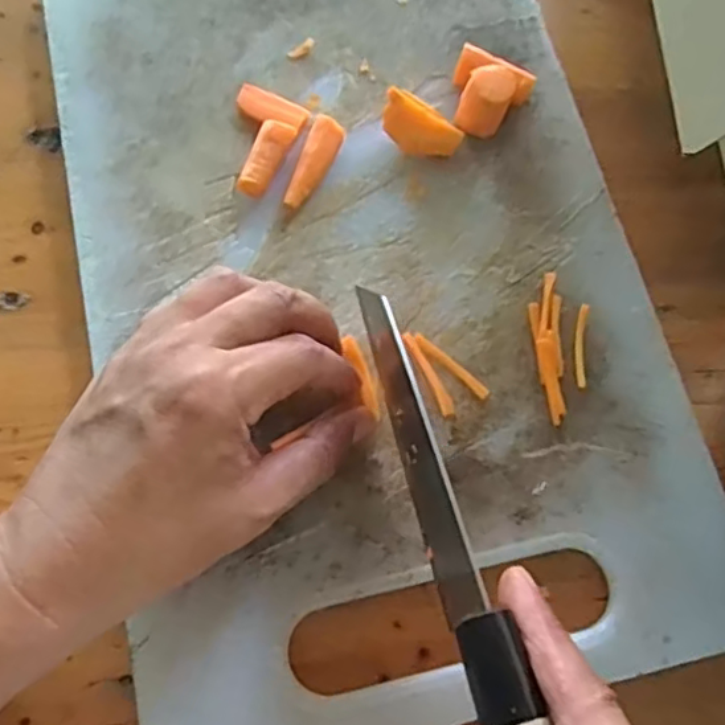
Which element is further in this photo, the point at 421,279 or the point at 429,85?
the point at 429,85

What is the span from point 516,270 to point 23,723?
27.8 centimetres

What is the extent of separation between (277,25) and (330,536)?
260 mm

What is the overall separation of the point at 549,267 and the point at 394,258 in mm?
72

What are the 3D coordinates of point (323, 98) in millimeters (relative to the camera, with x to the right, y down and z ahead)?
(-19, -132, 372)

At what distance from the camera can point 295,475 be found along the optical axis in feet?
0.93

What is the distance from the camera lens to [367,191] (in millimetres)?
357

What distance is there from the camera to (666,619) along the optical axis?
0.30 m

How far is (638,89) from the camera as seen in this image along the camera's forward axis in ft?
1.30

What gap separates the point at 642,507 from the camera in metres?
0.31

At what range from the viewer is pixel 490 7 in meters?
0.40

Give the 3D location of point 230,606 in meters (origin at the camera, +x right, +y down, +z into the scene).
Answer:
(-0.052, 0.097, 0.296)

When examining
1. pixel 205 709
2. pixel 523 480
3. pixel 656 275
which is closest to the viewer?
pixel 205 709

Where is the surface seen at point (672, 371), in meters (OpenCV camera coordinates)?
(0.138, 0.004, 0.332)

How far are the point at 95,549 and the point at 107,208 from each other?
17.3cm

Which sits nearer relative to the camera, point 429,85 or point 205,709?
point 205,709

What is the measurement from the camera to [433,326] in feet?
1.10

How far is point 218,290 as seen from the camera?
29.0 cm

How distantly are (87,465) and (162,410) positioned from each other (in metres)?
0.03

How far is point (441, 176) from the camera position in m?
0.36

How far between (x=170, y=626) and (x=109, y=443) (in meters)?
0.09

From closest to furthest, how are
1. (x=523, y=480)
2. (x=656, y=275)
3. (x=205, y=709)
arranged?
(x=205, y=709) → (x=523, y=480) → (x=656, y=275)
